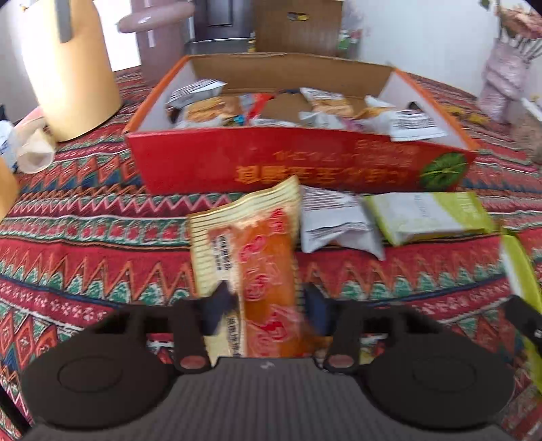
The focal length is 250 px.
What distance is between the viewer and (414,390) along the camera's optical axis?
0.042 metres

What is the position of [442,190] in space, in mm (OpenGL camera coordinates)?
(188, 38, -223)

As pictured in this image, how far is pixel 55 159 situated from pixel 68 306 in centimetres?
25.0

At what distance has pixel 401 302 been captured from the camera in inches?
6.45

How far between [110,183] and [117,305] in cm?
13.8

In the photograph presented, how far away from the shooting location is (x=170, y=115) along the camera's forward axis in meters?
0.239

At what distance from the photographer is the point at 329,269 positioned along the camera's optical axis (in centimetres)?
18.1

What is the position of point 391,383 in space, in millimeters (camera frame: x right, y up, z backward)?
(29, -38, -47)

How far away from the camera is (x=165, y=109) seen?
228mm

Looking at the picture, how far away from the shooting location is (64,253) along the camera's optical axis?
0.576 ft

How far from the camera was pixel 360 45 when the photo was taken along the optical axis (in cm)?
149.8

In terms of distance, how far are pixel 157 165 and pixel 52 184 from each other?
18.8 centimetres

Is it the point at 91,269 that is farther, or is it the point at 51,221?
the point at 51,221

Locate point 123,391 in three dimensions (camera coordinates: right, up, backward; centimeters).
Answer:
(-3.3, -3.8, -4.2)

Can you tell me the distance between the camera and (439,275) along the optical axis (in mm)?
177

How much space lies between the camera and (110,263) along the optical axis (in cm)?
17.5

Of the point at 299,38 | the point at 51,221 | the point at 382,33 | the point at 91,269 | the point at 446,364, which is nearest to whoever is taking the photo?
the point at 446,364

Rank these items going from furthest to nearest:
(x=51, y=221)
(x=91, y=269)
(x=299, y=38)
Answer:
(x=299, y=38) → (x=51, y=221) → (x=91, y=269)

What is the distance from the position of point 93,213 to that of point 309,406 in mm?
248

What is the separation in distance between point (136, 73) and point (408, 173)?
599 mm

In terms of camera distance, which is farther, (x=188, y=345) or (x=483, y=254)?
(x=483, y=254)

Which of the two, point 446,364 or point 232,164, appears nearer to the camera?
point 446,364

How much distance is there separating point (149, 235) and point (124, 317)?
0.415 feet
